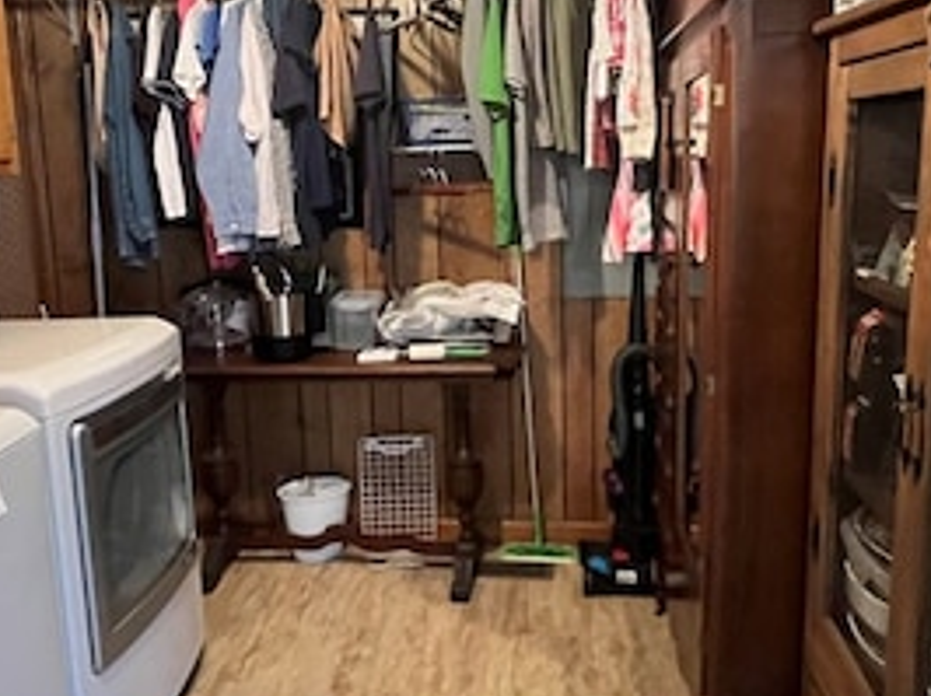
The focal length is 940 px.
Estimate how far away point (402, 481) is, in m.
3.221
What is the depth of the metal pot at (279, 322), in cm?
290.0
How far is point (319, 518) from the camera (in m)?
3.117
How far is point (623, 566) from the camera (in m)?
2.875
